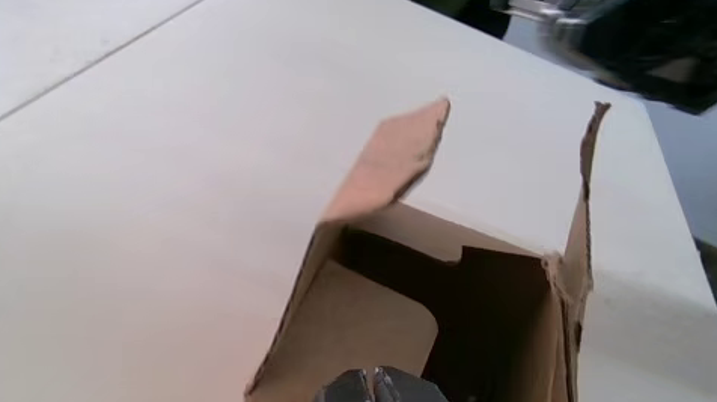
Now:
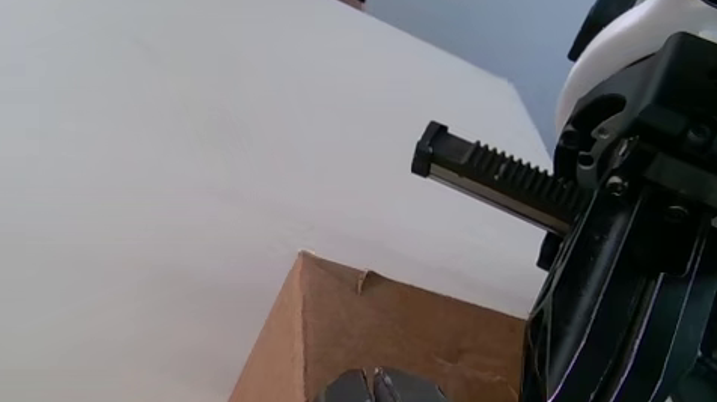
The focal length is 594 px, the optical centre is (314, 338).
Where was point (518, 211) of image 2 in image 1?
moved
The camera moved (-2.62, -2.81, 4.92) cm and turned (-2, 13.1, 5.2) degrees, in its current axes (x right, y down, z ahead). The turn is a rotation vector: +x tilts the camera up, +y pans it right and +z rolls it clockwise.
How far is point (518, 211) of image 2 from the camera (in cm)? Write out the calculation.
Same point in image 1: it moved, so can't triangulate
Depth by eye: about 15.5 cm
